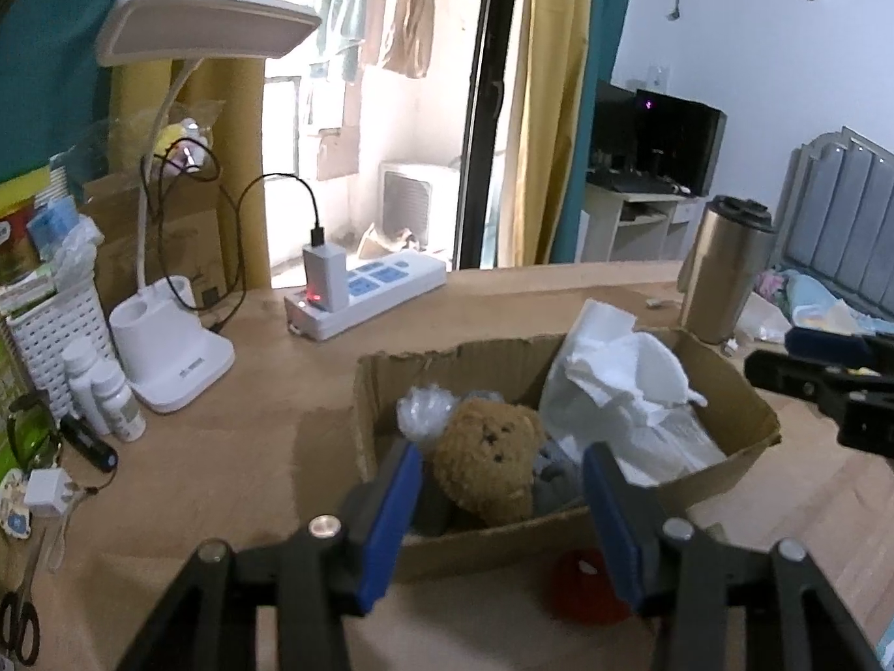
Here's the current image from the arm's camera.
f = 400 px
Prompt: would the brown teddy bear be more than 8 cm across
Answer yes or no.
Response: No.

Prompt: For the white power strip and the brown teddy bear, which is farther from the camera?
Response: white power strip

